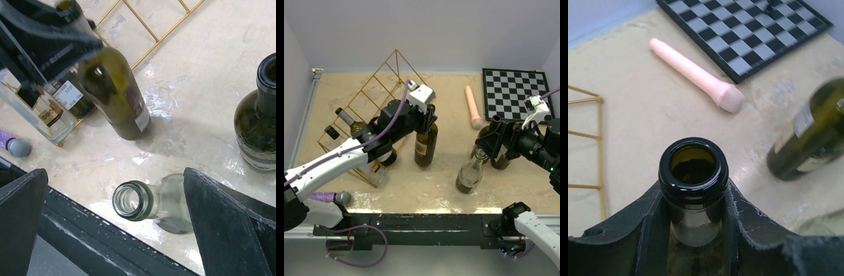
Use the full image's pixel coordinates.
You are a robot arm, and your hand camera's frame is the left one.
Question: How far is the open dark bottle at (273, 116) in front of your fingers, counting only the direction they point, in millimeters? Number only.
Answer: 81

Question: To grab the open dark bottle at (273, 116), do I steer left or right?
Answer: right

